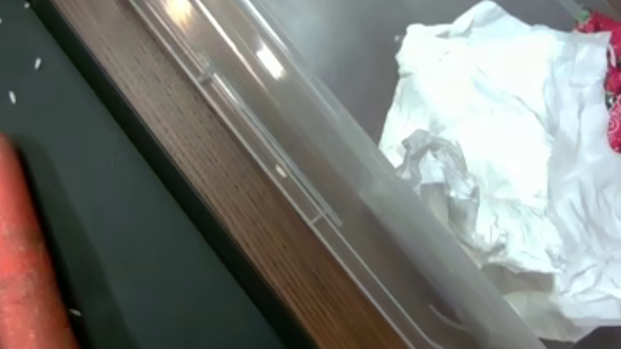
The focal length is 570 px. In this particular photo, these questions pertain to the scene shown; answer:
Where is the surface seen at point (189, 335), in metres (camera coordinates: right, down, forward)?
(-0.053, 0.072, 0.250)

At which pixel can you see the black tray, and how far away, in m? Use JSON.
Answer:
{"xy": [196, 316], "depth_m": 0.252}

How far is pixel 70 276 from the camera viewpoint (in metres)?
0.25

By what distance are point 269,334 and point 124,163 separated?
0.335 ft

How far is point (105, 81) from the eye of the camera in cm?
26.4

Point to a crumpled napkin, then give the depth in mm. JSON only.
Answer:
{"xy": [527, 180], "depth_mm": 210}

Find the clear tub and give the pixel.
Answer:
[299,109]

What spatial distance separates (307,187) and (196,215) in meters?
0.05

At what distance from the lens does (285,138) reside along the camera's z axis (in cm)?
26.8

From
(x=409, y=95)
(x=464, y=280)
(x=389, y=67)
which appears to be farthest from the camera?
(x=389, y=67)

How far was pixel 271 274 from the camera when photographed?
26.0 cm

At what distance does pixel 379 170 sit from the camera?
16.4 cm

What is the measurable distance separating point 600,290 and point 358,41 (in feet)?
0.53

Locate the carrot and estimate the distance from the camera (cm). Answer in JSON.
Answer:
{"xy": [30, 292], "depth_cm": 22.2}

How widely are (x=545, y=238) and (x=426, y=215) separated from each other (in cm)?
6.1

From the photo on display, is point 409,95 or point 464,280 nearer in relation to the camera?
point 464,280

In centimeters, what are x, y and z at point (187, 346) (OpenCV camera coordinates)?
(-5.4, 7.6, 24.9)

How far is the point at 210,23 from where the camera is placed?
0.28 metres

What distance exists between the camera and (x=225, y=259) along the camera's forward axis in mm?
259

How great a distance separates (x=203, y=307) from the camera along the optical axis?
9.97 inches
